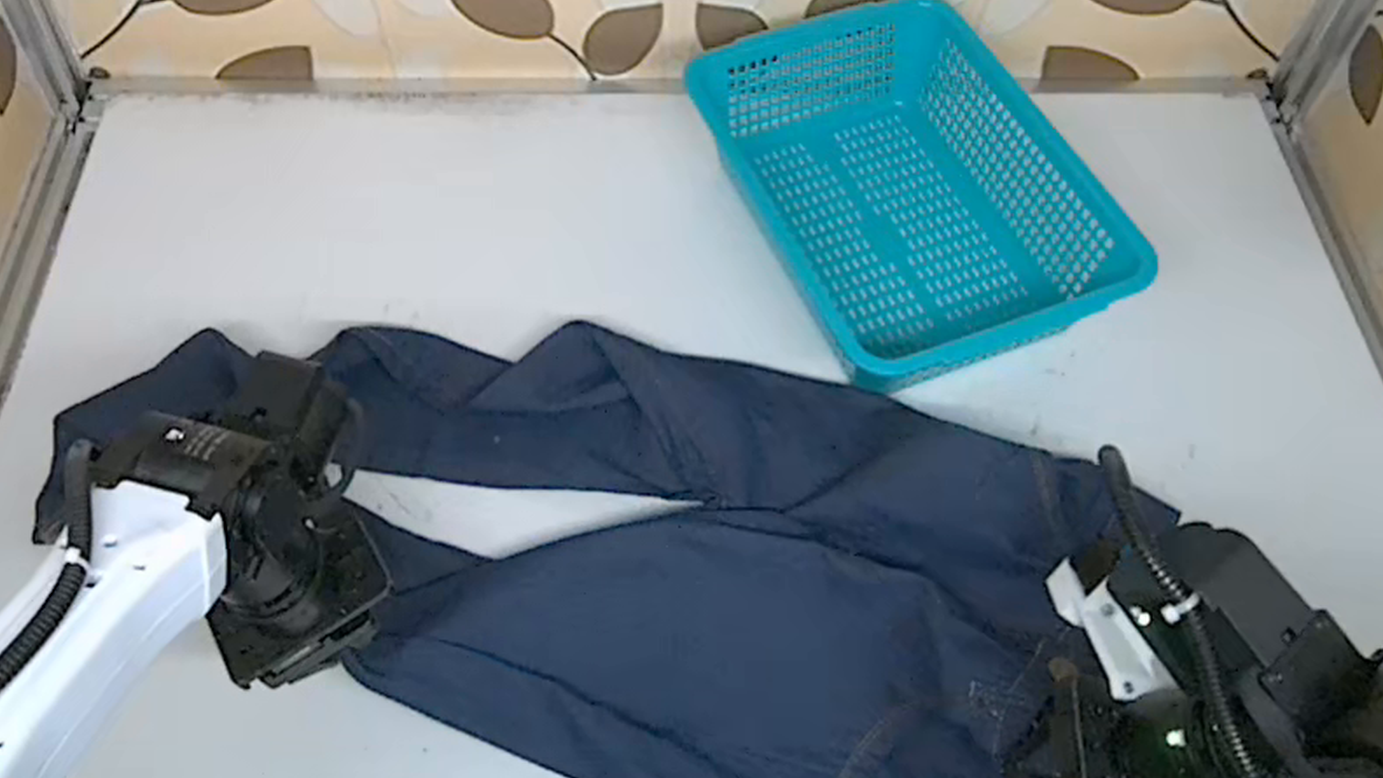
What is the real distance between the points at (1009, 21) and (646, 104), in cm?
35.0
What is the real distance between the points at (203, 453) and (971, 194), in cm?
75.4
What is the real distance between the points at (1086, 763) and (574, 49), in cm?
78.9
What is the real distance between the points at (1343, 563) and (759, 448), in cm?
42.8
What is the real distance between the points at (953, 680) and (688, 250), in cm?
43.0
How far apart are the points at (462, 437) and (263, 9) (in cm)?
46.6
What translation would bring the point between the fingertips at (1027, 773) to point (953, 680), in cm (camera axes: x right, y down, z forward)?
-2.5, -3.1, 6.0
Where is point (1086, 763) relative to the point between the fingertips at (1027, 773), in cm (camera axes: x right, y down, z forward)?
-0.4, -4.8, -9.9
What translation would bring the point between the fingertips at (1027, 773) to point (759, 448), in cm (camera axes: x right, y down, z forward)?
-12.5, -14.5, 22.5
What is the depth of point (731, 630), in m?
0.864
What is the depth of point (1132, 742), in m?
0.636
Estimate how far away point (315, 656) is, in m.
0.735
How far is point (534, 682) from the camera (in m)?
0.844
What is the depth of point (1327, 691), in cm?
55.6
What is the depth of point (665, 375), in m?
0.989
